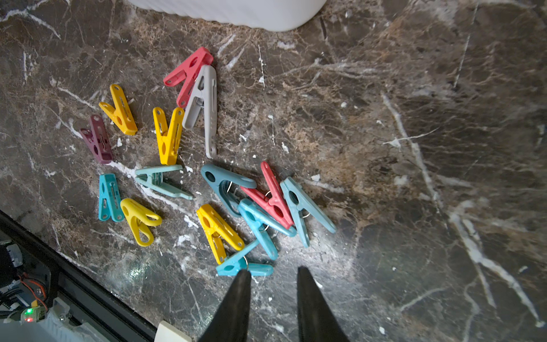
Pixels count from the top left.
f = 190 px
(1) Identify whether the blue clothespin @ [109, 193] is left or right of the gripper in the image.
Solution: Left.
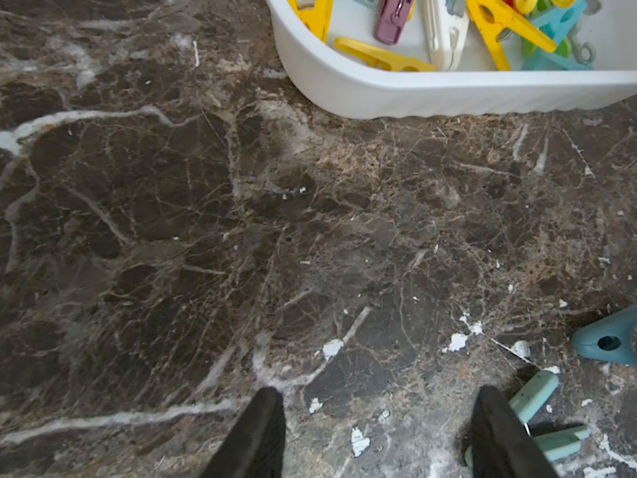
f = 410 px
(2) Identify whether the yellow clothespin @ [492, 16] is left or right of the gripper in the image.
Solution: Right.
